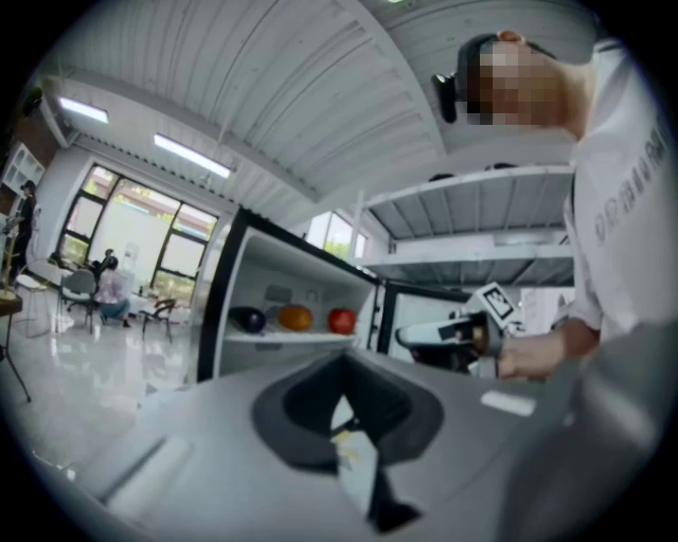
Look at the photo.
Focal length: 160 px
So how far away from us is the spot at pixel (x=336, y=196) in this picture?
A: 18554 millimeters B: 4502 millimeters C: 2218 millimeters D: 9140 millimeters
C: 2218 millimeters
In terms of depth, which comes first from the camera: the spot at pixel (x=479, y=222) or the spot at pixel (x=346, y=197)?
A: the spot at pixel (x=346, y=197) B: the spot at pixel (x=479, y=222)
B: the spot at pixel (x=479, y=222)
Which is farther out, the spot at pixel (x=310, y=304) or the spot at pixel (x=225, y=221)?
A: the spot at pixel (x=225, y=221) B: the spot at pixel (x=310, y=304)
A: the spot at pixel (x=225, y=221)
Distance of the spot at pixel (x=225, y=221) relative to the spot at pixel (x=336, y=196)?
A: 1534 millimeters B: 4148 millimeters C: 2522 millimeters D: 932 millimeters
C: 2522 millimeters
From the camera, how far is the spot at pixel (x=273, y=348)?
A: 721 millimeters B: 252 millimeters C: 149 millimeters D: 426 millimeters
D: 426 millimeters
Quick one: depth of the spot at pixel (x=288, y=293)?
A: 475 millimeters B: 720 millimeters
A: 475 millimeters
